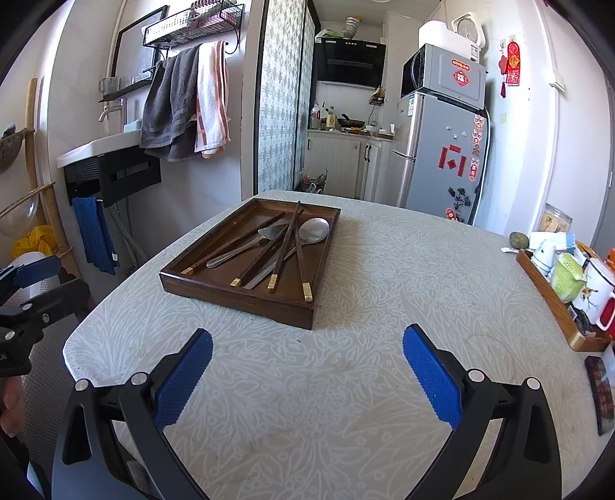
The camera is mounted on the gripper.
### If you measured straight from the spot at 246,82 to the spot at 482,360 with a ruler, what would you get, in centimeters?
98.6 cm.

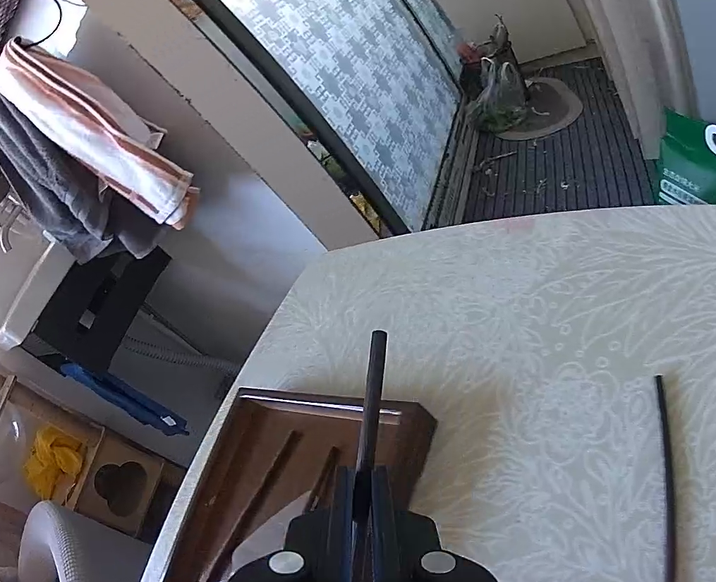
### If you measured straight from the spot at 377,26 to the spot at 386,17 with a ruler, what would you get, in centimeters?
10.2 cm.

